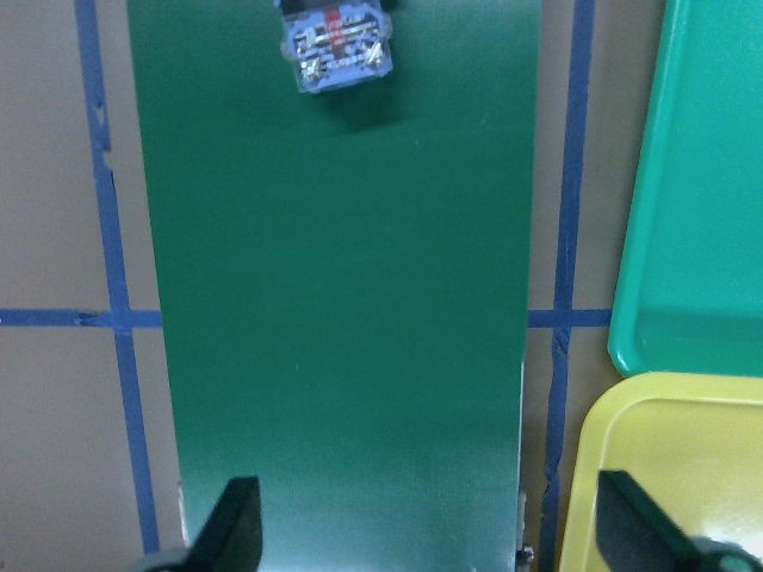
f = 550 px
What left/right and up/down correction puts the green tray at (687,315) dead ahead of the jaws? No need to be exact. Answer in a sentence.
Depth aside, aligning with the green tray at (687,315) needs a move of 15 centimeters right and 3 centimeters up.
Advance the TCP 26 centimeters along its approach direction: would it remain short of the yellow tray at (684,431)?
nope
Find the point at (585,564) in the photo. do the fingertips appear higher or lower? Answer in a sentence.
The fingertips are higher in the photo.
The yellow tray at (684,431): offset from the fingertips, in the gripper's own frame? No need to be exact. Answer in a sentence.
In the end effector's own frame, reaching the yellow tray at (684,431) takes a move of 16 centimeters right, 4 centimeters down and 15 centimeters forward.
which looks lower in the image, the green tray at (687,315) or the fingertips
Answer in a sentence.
The fingertips are lower in the image.
